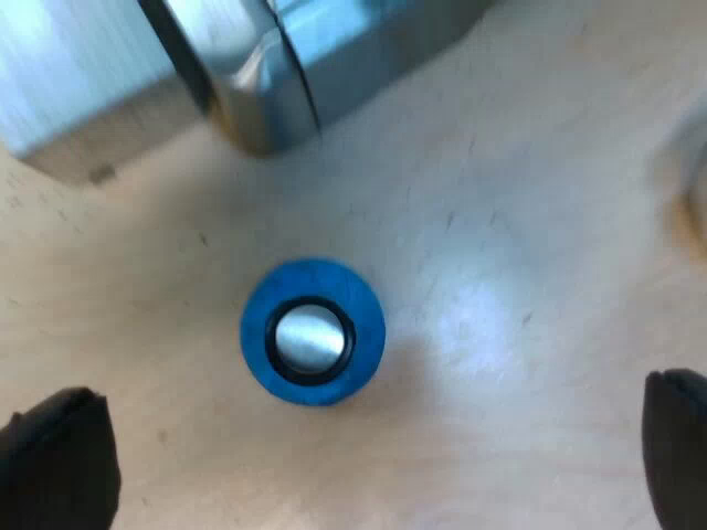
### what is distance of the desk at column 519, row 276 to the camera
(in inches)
9.7 inches

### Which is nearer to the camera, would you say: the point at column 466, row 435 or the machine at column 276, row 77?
the machine at column 276, row 77

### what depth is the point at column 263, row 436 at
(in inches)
9.4 inches

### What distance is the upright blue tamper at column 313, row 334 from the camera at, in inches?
9.1 inches

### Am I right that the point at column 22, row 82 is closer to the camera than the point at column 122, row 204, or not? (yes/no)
yes

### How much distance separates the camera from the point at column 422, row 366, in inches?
9.6 inches

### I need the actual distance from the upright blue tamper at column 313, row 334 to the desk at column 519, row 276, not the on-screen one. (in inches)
3.1 inches

